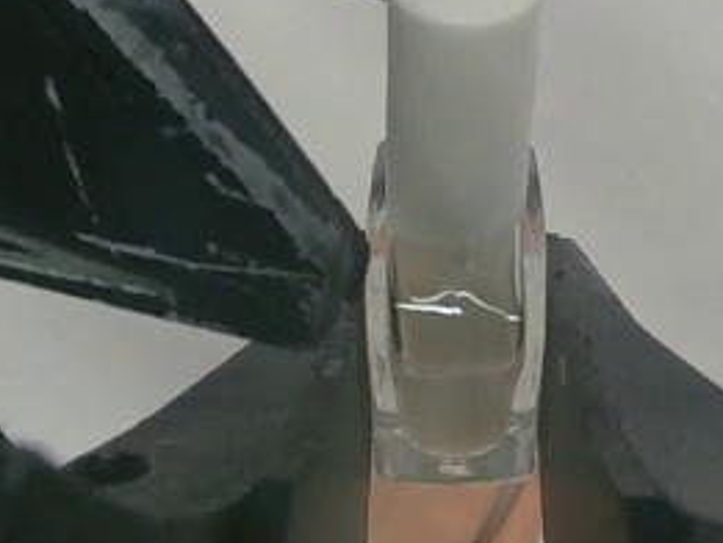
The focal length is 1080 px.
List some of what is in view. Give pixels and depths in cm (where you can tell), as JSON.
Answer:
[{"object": "white cap", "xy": [461, 78], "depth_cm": 10.6}, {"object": "small clear bottle", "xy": [458, 336]}]

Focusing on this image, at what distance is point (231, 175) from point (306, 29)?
510 mm

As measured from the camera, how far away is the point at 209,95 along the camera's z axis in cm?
8.3

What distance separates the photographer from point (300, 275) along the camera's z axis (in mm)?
94

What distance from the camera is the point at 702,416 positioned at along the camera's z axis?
0.282 feet

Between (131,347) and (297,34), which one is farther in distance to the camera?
(297,34)

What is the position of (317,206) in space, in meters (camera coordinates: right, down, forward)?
(-0.004, -0.006, 0.092)

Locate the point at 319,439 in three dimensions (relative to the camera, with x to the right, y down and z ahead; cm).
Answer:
(-0.3, 1.3, 8.9)

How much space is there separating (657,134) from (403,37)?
1.453 ft

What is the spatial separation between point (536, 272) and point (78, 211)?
52 mm

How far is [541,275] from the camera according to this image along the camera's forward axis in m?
0.123

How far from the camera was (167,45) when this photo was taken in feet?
0.264

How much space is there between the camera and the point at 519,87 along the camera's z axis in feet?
0.354

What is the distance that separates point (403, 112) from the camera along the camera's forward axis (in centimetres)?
11.2

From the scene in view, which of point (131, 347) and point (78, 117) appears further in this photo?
point (131, 347)

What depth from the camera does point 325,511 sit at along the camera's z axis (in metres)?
0.094

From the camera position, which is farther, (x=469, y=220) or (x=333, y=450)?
(x=469, y=220)
